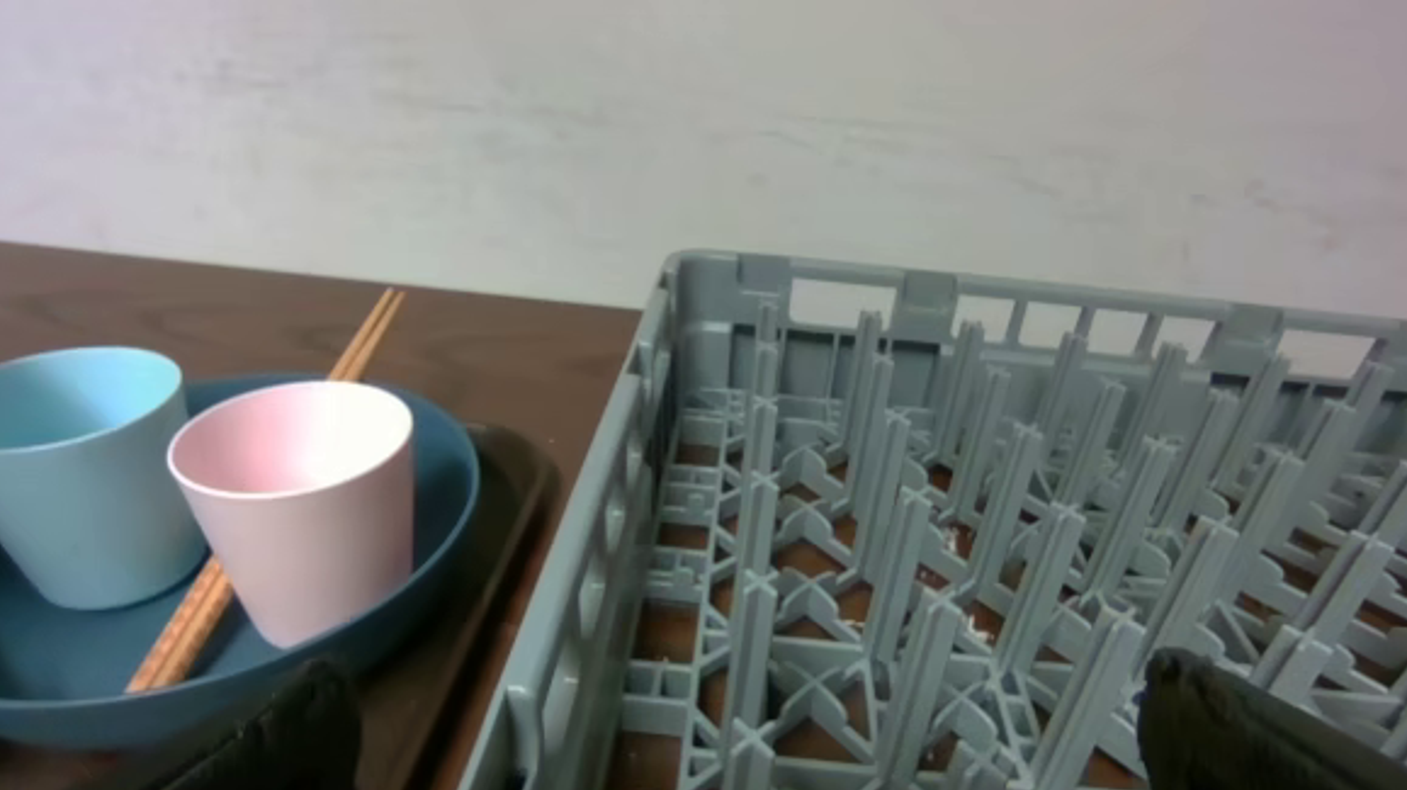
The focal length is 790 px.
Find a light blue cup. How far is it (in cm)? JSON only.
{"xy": [71, 412], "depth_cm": 30.3}
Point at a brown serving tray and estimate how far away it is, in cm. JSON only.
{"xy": [18, 776], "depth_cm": 25.1}
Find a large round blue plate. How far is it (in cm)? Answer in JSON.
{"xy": [49, 657], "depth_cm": 28.6}
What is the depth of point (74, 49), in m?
0.545
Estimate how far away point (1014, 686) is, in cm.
30.2
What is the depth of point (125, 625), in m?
0.300
